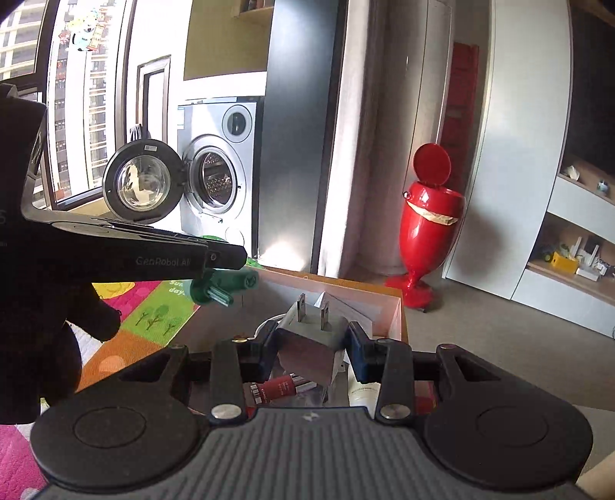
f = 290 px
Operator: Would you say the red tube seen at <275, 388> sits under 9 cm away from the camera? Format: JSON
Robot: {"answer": false}
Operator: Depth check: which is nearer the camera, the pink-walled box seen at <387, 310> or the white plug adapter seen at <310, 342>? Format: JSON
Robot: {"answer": "white plug adapter"}
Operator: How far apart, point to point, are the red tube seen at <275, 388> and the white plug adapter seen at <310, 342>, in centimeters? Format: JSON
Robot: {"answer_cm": 14.3}
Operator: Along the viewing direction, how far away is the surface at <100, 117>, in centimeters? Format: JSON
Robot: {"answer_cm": 162.2}
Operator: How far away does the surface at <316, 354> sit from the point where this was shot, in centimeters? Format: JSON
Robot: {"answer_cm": 11.7}
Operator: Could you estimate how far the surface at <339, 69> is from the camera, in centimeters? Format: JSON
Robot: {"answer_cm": 93.3}
